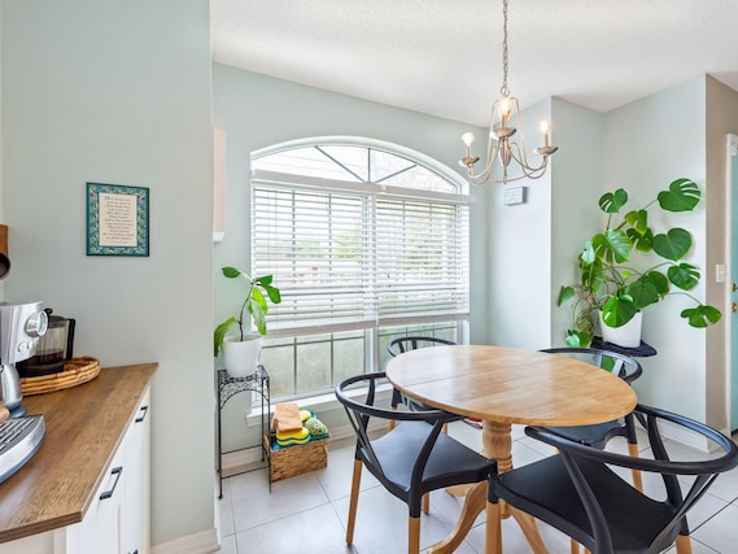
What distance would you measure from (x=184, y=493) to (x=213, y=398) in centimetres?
43

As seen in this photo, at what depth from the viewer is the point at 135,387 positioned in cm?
128

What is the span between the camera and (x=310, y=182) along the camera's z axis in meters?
2.59

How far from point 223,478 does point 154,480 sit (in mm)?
795

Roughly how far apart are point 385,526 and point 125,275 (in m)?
1.76

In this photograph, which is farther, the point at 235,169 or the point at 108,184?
the point at 235,169

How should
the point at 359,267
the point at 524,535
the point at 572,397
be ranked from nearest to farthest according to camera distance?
the point at 572,397, the point at 524,535, the point at 359,267

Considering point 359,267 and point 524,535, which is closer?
point 524,535

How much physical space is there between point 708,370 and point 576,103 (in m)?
2.31

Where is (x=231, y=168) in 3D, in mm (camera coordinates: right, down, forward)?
(-929, -737, 2371)

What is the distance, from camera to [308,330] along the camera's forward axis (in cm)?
258

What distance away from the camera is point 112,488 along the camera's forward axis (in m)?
0.93

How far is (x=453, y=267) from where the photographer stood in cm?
331

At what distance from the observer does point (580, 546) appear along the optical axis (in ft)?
5.22

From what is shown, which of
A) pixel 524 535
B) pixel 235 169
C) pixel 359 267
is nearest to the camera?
pixel 524 535

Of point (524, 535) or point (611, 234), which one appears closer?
point (524, 535)

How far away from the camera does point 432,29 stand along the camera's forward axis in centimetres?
203

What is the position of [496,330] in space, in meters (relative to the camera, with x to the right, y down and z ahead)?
(1.24, 0.52, 3.40)

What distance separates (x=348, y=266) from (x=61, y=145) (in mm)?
1800

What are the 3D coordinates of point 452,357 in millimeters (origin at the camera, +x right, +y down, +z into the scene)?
(474, 458, 1997)

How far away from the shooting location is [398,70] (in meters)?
2.46

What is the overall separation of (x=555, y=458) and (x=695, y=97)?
112 inches

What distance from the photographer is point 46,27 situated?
1402mm
